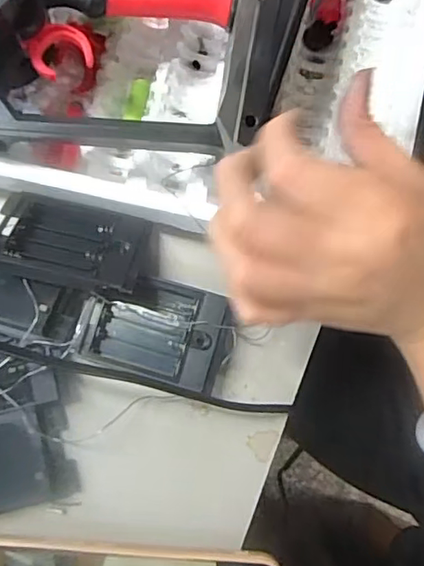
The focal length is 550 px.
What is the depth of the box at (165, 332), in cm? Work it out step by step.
Edges: (87, 312), (231, 354)
Actual span ≈ 8.3 cm
Apparent span = √((231 - 87)² + (354 - 312)²) = 150 px
Depth = focal length · actual span / apparent span = 550 · 8.3 / 150 = 30.4 cm
